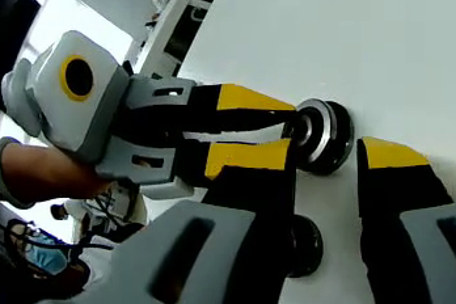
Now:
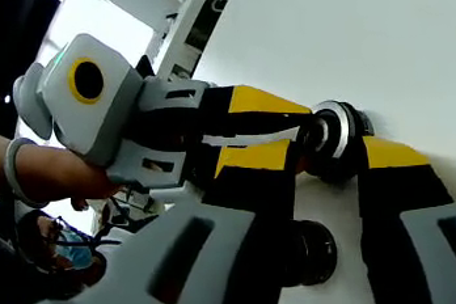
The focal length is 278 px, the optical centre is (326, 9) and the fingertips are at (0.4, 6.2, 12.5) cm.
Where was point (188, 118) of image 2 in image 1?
[176, 115]
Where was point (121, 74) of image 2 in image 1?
[109, 71]
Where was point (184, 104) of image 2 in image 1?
[172, 101]
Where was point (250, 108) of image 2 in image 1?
[238, 105]
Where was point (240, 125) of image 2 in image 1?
[227, 121]
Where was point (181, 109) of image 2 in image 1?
[170, 106]
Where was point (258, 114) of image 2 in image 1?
[246, 111]
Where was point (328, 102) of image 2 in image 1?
[312, 101]
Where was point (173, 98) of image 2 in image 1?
[161, 96]
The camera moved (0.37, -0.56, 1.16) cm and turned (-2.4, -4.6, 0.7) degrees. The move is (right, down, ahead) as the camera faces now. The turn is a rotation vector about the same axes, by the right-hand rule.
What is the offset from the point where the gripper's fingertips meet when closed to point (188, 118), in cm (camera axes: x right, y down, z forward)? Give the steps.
Match in image 1: (176, 115)
Lens distortion: too large to triangulate
Estimated depth ≈ 14.6 cm
Right of the camera ≈ -8.5 cm
Down from the camera ≈ 6.7 cm
From the fingertips = (right, down, depth) − fingertips = (-8.5, 6.7, 14.6) − (0.4, 6.2, 12.5) = (-8.9, 0.5, 2.1) cm
Would the fingertips close on that exact spot? no
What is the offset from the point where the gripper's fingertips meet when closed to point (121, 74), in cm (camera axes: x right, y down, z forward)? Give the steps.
Match in image 1: (109, 71)
Lens distortion: too large to triangulate
Estimated depth ≈ 14.2 cm
Right of the camera ≈ -13.4 cm
Down from the camera ≈ 4.3 cm
From the fingertips = (right, down, depth) − fingertips = (-13.4, 4.3, 14.2) − (0.4, 6.2, 12.5) = (-13.8, -1.9, 1.7) cm
Would the fingertips close on that exact spot? no
